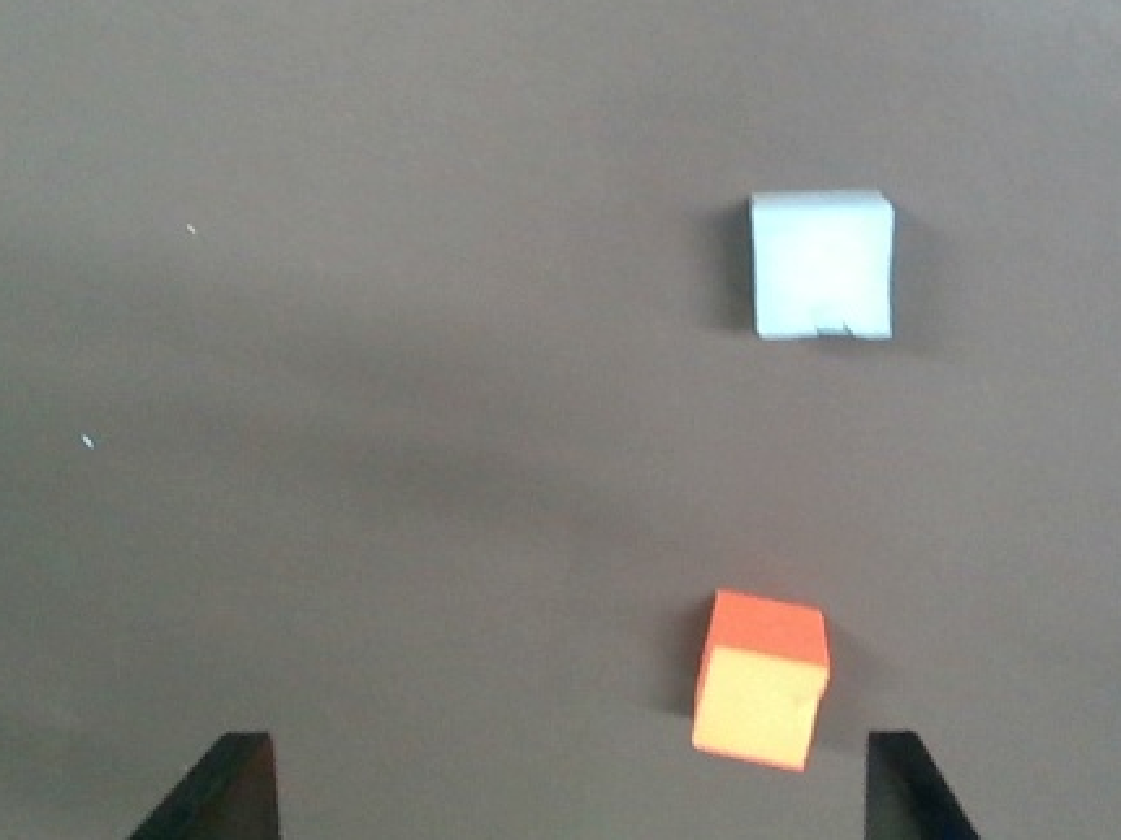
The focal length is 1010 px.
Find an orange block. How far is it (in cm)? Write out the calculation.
Position in the image: (763, 674)
Edge pixels: (746, 758), (779, 600)
Size in the image = √((779 - 746)² + (758 - 600)²) = 161 px
Actual size ≈ 8.6 cm
Depth = focal length × actual size / size in the image = 1010 × 8.6 / 161 = 54.0 cm
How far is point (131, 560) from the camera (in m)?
0.607
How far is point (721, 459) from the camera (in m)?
0.543
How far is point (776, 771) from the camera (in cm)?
59.7
